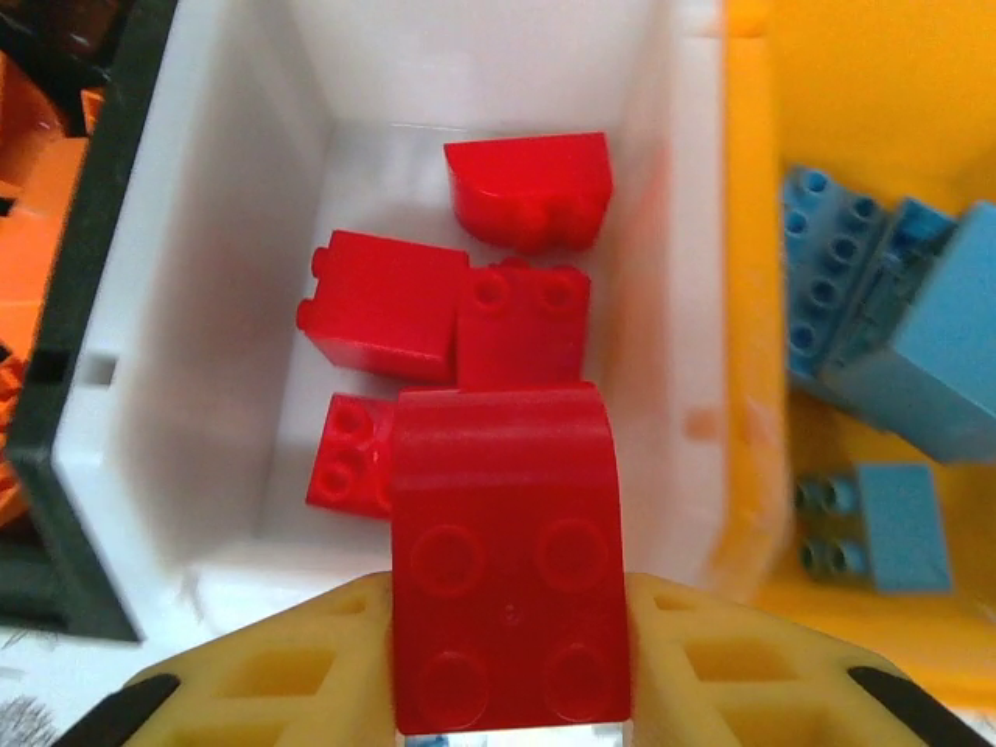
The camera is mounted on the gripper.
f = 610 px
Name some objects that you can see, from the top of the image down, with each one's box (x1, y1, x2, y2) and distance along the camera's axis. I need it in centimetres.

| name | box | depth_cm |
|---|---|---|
| yellow plastic bin | [727, 0, 996, 710] | 17.9 |
| white plastic bin | [54, 0, 727, 640] | 13.4 |
| black plastic bin | [0, 0, 177, 640] | 13.4 |
| orange toy brick | [81, 89, 104, 135] | 17.6 |
| orange toy brick | [0, 139, 89, 359] | 15.2 |
| blue toy brick | [783, 168, 887, 398] | 18.1 |
| blue toy brick | [823, 198, 956, 366] | 17.7 |
| blue toy brick | [822, 204, 996, 462] | 13.7 |
| orange toy brick | [0, 345, 26, 526] | 16.7 |
| blue toy brick | [795, 464, 952, 593] | 14.9 |

